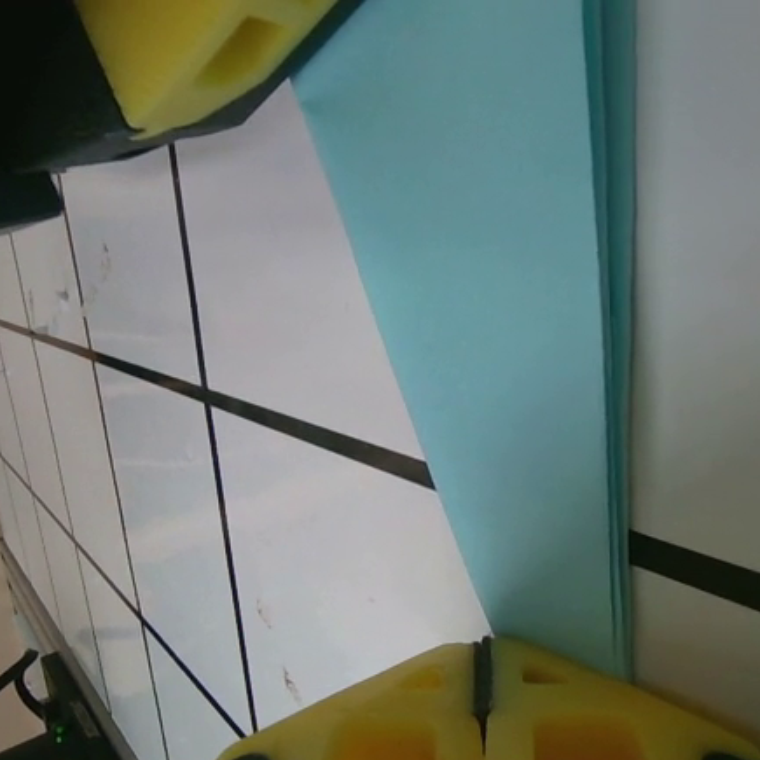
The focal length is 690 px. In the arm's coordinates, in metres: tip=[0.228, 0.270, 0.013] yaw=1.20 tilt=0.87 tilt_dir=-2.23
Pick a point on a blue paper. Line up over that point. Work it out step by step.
Blue paper: pixel (463, 144)
Spot straight below the gripper: (511, 666)
Error right in the picture ≈ -0.002 m
Error up in the picture ≈ 0.069 m
Picture right, in the arm's axes = (cos(yaw), sin(yaw)) = (cos(1.20), sin(1.20)) = (0.362, 0.932)
Picture up, in the arm's axes = (-sin(yaw), cos(yaw)) = (-0.932, 0.362)
Move = error right × picture right + error up × picture up = -0.002 × (0.362, 0.932) + 0.069 × (-0.932, 0.362) = (-0.065, 0.023) m
Goal = tip + move = (0.228, 0.270) + (-0.065, 0.023) = (0.163, 0.293) m
Length of the move = √((-0.065)² + 0.023²) = 0.069 m
Lined up already (within 0.02 m)? 0.069 ≥ 0.02, so no
